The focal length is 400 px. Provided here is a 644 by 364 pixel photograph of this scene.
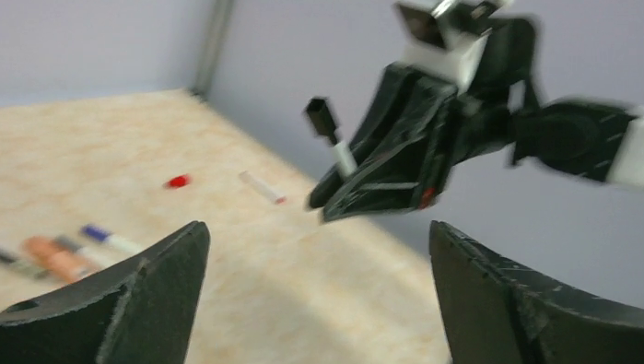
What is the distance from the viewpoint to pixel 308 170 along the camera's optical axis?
845mm

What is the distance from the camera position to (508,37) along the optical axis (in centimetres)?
30.5

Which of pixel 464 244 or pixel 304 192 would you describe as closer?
pixel 464 244

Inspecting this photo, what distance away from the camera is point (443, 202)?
0.726 metres

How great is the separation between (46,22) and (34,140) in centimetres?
18.6

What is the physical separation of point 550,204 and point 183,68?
0.757m

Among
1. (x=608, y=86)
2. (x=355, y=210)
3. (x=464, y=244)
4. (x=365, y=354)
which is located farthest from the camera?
(x=608, y=86)

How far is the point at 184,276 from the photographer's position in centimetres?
12.3

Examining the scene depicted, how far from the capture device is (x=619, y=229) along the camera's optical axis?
0.603 metres

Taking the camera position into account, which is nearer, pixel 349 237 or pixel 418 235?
pixel 349 237

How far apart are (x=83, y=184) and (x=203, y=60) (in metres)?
0.466

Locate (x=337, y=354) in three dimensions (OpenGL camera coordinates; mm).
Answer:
(18, -197, -456)

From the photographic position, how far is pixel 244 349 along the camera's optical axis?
16.29 inches

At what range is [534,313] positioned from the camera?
0.077 meters

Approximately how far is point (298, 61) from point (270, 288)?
18.77 inches

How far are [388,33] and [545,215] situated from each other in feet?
1.318

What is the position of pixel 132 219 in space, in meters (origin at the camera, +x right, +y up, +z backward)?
(-0.239, -0.047, -0.496)

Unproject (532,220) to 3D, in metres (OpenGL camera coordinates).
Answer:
(0.350, -0.064, -0.661)

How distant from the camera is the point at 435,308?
0.593m

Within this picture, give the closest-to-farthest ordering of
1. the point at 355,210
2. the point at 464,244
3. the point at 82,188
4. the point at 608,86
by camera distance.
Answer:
the point at 464,244 → the point at 355,210 → the point at 82,188 → the point at 608,86

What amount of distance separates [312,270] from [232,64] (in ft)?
1.741

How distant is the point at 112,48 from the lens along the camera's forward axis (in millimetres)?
693
